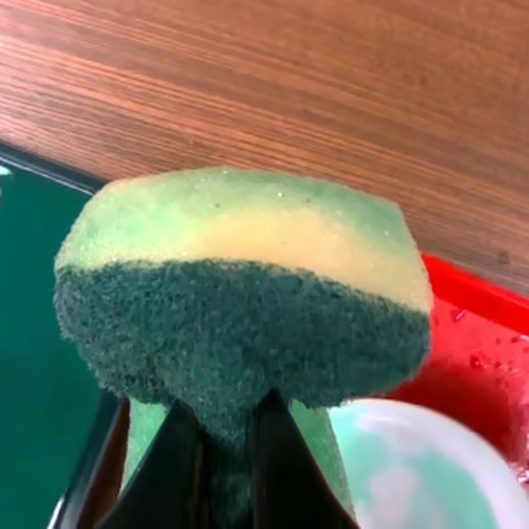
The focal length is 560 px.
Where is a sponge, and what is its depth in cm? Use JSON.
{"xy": [239, 296], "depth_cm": 8.2}
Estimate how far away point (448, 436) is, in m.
0.262
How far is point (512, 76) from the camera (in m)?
0.287
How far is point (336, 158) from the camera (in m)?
0.276
